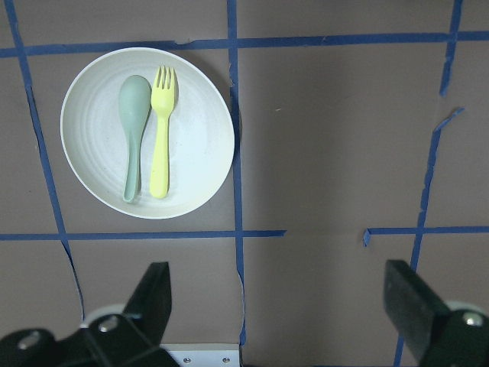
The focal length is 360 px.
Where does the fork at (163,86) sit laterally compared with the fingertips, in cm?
11.5 centimetres left

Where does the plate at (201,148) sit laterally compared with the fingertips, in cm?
7.8 centimetres left

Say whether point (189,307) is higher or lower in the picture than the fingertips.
Lower

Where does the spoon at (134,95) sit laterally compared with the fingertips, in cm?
14.8 centimetres left

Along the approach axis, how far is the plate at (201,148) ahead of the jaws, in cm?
Roughly 28.4 centimetres

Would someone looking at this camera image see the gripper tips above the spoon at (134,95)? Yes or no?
No

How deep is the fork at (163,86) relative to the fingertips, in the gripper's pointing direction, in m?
Roughly 0.263 metres

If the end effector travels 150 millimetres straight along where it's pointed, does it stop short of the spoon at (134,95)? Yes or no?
Yes

